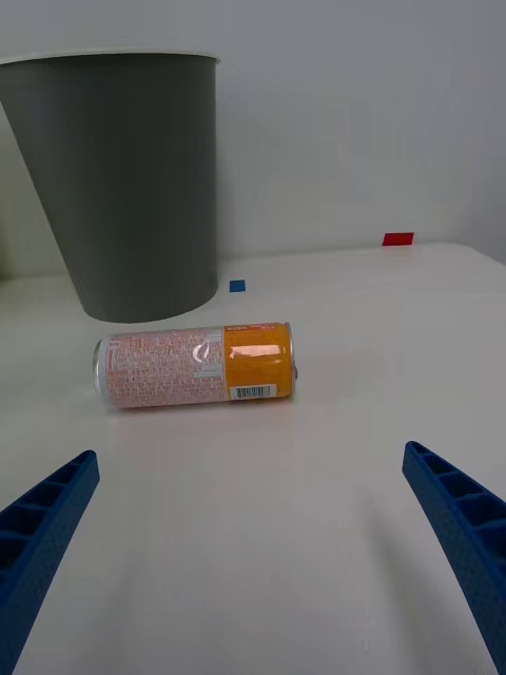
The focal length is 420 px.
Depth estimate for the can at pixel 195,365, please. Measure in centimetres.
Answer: 27.0
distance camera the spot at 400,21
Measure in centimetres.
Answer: 46.9
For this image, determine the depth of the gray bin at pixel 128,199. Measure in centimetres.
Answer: 35.7
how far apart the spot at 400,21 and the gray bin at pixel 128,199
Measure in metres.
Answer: 0.385
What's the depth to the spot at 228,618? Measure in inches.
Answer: 6.7
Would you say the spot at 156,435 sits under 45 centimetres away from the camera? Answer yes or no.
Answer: Yes
